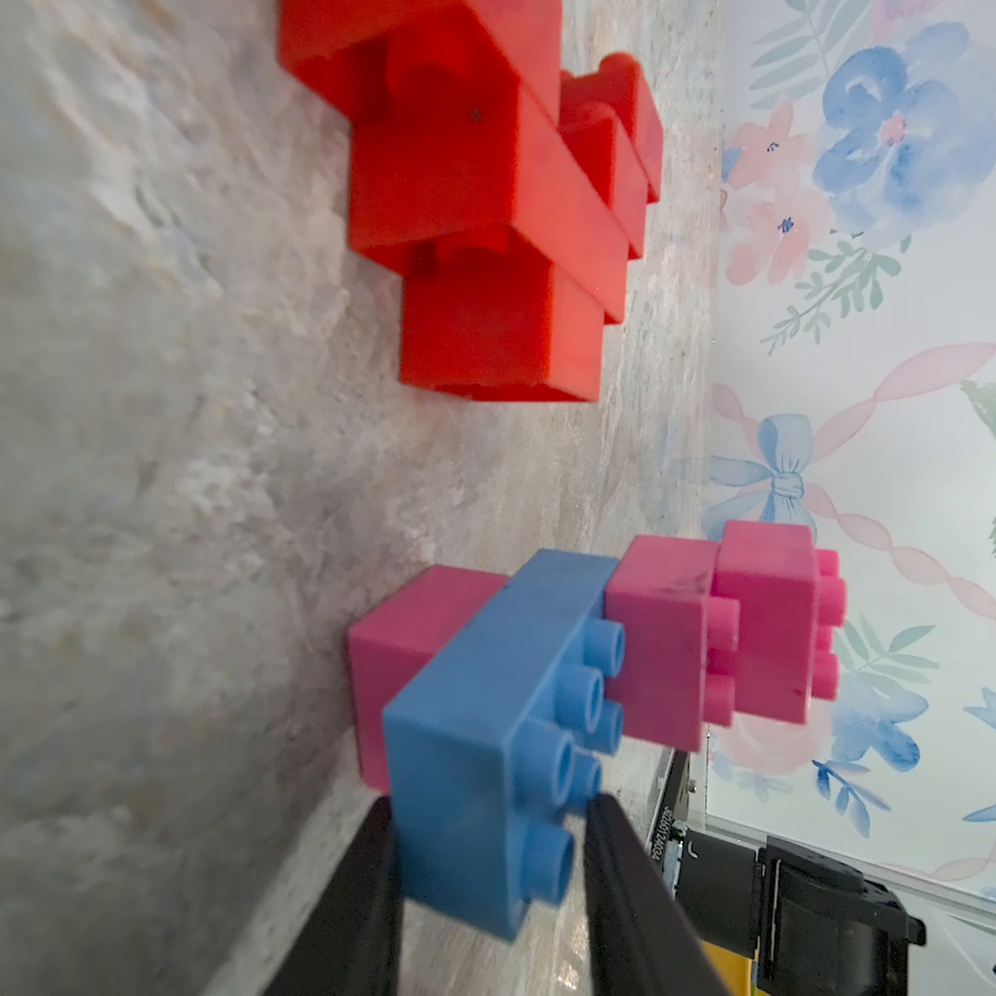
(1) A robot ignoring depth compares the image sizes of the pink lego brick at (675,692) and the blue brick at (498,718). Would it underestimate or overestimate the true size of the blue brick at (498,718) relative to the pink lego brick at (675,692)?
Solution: overestimate
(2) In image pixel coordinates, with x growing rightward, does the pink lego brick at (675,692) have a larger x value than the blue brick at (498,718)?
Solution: yes
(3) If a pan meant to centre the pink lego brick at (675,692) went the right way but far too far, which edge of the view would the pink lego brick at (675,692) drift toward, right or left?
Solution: left
